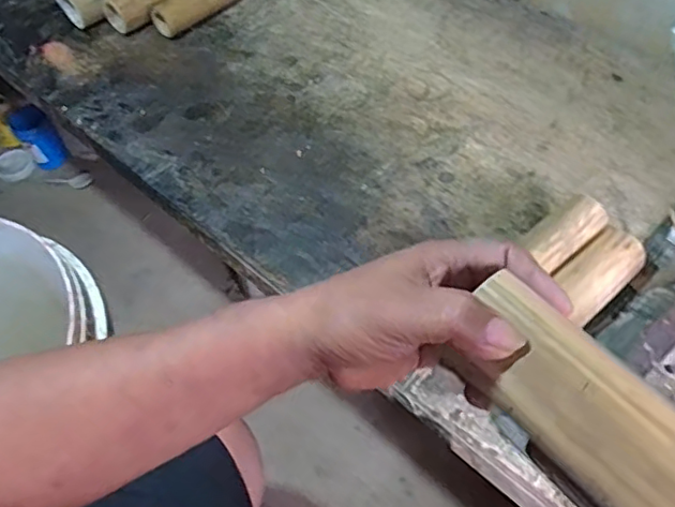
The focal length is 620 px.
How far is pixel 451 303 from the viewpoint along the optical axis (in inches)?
10.99

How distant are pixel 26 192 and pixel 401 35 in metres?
1.08

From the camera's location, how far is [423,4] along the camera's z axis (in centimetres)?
97.3

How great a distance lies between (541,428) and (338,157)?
54.3 centimetres

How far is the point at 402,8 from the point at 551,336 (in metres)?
0.81

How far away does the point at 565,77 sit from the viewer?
875 millimetres

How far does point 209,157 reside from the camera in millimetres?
787

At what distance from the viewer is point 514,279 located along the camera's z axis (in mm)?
310

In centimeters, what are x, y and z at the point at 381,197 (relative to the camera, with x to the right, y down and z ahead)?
(5.4, -6.8, 74.0)

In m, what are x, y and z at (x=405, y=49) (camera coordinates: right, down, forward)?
(0.102, -0.306, 0.904)

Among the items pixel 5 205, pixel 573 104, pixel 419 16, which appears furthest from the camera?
pixel 5 205

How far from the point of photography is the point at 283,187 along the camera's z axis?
757 millimetres

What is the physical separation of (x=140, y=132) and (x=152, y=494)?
452 mm

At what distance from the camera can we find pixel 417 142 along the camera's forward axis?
0.79m

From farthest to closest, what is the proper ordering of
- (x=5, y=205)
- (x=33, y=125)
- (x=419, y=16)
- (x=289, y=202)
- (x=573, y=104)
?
1. (x=5, y=205)
2. (x=33, y=125)
3. (x=419, y=16)
4. (x=573, y=104)
5. (x=289, y=202)

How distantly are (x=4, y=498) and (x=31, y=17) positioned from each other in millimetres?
835

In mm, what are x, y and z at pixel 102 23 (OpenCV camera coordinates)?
(-368, -361, 946)

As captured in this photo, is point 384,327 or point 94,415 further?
point 94,415

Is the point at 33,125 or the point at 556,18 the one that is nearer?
the point at 556,18

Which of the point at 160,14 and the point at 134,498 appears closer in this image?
the point at 134,498

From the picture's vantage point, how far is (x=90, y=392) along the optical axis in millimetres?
342

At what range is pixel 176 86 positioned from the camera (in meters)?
0.85

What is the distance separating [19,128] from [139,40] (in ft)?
2.24
